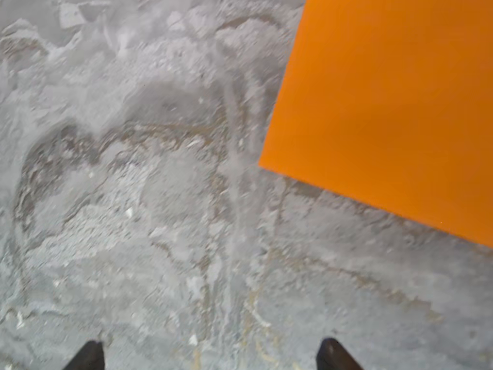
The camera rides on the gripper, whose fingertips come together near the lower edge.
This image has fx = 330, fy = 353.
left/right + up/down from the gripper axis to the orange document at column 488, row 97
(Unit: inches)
4.3 inches right; 2.2 inches up

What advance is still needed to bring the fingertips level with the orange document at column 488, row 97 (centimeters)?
6.7 centimeters

